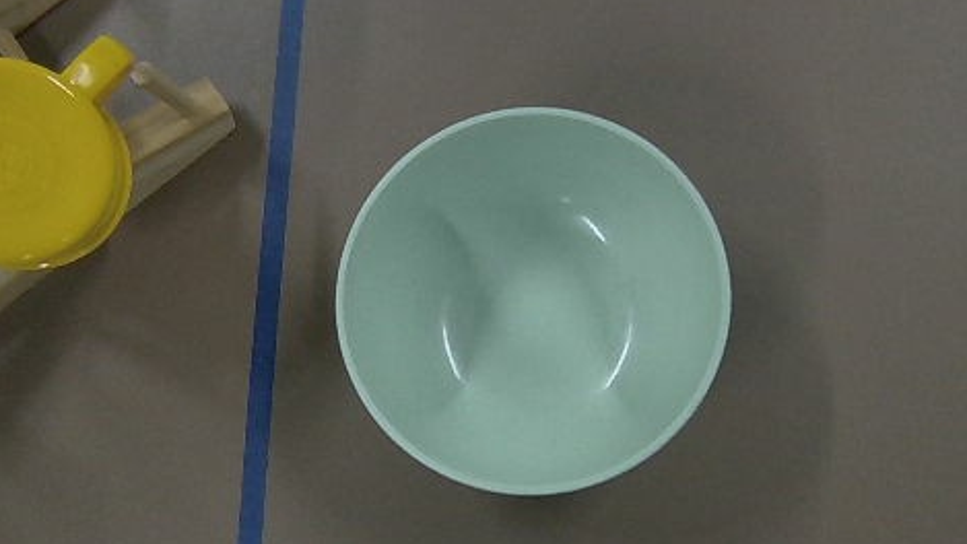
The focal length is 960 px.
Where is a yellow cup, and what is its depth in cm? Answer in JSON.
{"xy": [9, 159], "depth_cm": 30.6}
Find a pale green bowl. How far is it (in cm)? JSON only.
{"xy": [537, 287], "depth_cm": 37.4}
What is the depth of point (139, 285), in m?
0.400
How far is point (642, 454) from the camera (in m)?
0.312
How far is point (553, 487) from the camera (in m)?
0.313
